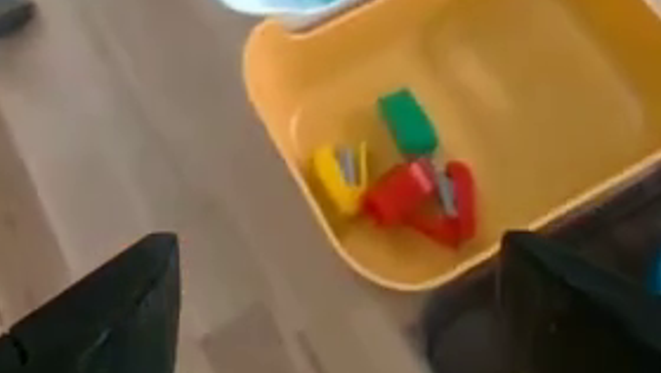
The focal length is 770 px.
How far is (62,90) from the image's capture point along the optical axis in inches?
16.88

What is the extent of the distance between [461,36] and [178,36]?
0.535 ft

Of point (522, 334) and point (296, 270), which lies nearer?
point (522, 334)

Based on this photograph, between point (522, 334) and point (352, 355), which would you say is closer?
point (522, 334)

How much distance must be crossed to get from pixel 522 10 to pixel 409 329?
0.190m

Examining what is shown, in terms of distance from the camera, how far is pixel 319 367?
1.259 feet

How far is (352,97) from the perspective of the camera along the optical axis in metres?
0.422

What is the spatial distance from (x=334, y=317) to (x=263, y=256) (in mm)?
48

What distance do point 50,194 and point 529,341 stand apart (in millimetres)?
359

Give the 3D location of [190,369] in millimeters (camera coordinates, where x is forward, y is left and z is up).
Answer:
(383, 70, -90)

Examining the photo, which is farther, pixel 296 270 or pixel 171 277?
pixel 296 270

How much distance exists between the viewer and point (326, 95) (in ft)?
1.380

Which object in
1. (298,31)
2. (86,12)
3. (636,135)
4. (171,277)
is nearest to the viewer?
(171,277)

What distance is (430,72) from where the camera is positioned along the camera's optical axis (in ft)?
1.401

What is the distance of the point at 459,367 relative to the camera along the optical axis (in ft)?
1.258

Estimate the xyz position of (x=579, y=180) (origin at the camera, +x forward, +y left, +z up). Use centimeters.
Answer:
(40.5, -12.8, 0.4)

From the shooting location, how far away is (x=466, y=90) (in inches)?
16.68

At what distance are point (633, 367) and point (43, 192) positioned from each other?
0.383 metres

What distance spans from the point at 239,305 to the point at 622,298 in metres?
0.321

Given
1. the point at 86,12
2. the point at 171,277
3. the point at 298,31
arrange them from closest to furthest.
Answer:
the point at 171,277, the point at 298,31, the point at 86,12

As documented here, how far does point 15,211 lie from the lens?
0.407 m

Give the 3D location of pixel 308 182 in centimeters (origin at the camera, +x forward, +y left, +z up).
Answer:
(40.4, 1.2, 0.2)

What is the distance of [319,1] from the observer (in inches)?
17.01
